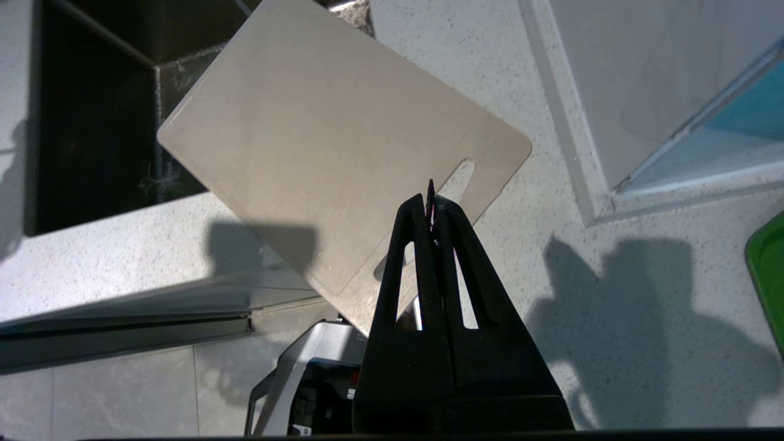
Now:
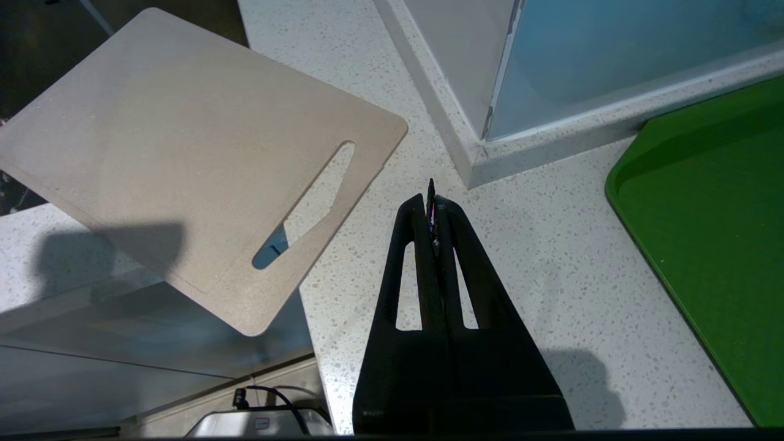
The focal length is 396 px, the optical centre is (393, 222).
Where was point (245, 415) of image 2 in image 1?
[348, 328]
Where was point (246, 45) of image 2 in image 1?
[371, 34]
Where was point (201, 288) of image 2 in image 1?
[332, 288]
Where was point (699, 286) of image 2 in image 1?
out of view
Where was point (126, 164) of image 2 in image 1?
[268, 163]
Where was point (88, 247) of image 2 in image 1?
[243, 236]
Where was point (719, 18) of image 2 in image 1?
out of view
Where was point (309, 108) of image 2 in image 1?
[431, 117]
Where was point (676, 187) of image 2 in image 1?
out of view
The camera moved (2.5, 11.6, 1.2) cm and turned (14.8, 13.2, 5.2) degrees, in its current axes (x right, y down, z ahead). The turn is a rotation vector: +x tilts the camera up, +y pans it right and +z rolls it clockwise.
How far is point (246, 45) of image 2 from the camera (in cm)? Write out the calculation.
Match in image 1: (371, 34)
Lens distortion: small
Without the rotation = (371, 34) rotated by (-14.8, -13.2, -5.2) degrees = (270, 150)
Parallax in y = 150 - 45 = 105 px
Pixels from centre = 150 - 222 = -72 px
Depth = (focal length · move down - pixels from centre · move ahead) / parallax = (396 · 11.6 - (-72) · 1.2) / 105 = (4593.6 - (-86.4)) / 105 = 4680 / 105 = 44.6 cm
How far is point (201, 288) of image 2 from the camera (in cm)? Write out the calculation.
Match in image 1: (332, 288)
Lens distortion: small
Without the rotation = (332, 288) rotated by (-14.8, -13.2, -5.2) degrees = (235, 420)
Parallax in y = 420 - 288 = 132 px
Pixels from centre = 420 - 222 = 198 px
Depth = (focal length · move down - pixels from centre · move ahead) / parallax = (396 · 11.6 - 198 · 1.2) / 132 = (4593.6 - 237.6) / 132 = 4356 / 132 = 33.0 cm
